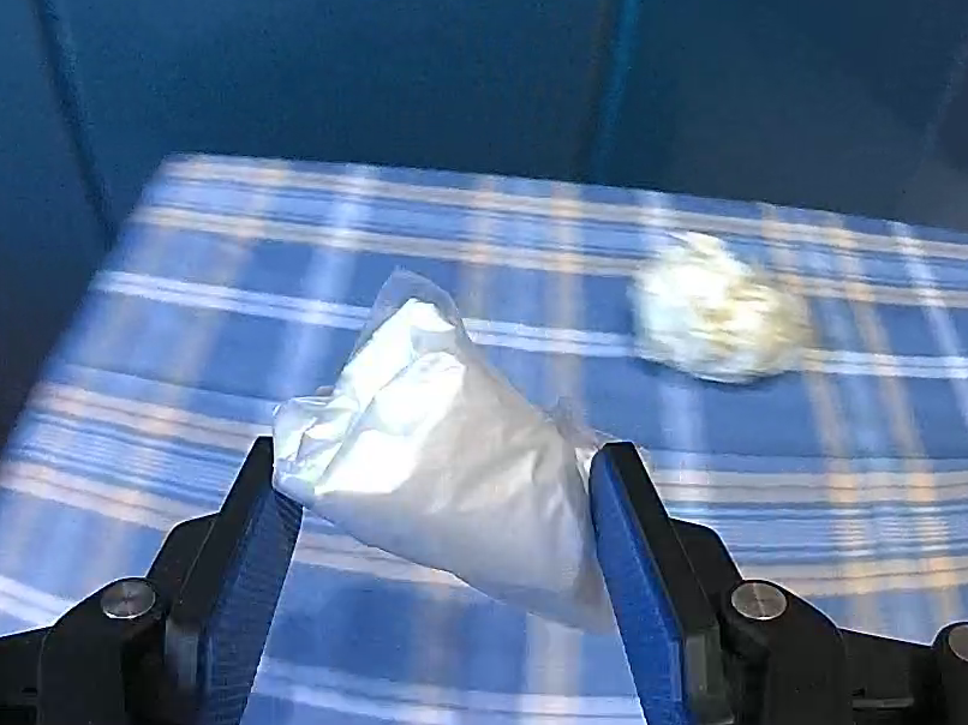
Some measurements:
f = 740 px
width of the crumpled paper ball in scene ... 5.0cm
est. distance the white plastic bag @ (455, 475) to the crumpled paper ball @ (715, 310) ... 19.0cm
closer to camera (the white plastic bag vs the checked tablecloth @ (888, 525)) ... the white plastic bag
